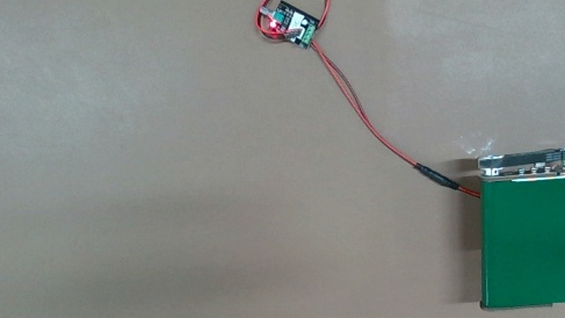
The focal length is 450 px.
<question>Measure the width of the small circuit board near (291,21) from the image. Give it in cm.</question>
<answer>3.3 cm.</answer>
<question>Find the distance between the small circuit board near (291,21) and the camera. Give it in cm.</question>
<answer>50.3 cm.</answer>
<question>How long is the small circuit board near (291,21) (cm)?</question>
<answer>5.1 cm.</answer>
